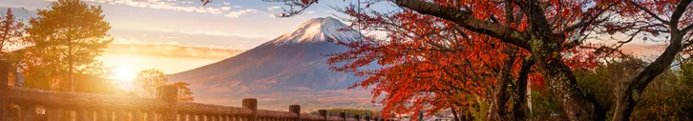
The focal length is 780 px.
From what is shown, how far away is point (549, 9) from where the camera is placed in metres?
16.3

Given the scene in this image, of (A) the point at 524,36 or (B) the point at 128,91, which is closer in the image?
(A) the point at 524,36

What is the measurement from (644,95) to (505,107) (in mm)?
12516

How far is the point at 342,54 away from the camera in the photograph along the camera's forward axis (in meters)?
20.6

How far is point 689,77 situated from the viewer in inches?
1027

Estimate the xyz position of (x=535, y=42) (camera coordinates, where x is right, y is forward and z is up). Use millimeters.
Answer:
(2099, 8668, 201)

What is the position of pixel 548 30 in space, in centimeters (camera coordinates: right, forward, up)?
(229, 886, 33)

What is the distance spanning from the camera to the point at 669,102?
91.4 ft

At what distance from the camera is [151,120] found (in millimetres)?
5455

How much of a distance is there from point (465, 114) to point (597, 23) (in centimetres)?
2350

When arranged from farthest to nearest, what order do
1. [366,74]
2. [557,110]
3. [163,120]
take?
1. [557,110]
2. [366,74]
3. [163,120]

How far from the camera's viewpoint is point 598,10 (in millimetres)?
12320

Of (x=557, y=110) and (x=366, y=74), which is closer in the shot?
(x=366, y=74)

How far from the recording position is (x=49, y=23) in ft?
136

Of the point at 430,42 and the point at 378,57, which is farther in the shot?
the point at 378,57

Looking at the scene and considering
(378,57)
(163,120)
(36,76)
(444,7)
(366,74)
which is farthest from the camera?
(36,76)

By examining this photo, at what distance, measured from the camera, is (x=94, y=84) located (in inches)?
1622

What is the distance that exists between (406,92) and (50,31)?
24461mm

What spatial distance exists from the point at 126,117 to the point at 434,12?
162 inches

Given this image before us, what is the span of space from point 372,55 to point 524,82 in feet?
20.0

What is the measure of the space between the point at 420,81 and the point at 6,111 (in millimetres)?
19951

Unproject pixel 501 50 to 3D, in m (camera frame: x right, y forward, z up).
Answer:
(2.81, 14.18, 0.17)

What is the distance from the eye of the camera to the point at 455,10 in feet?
28.3
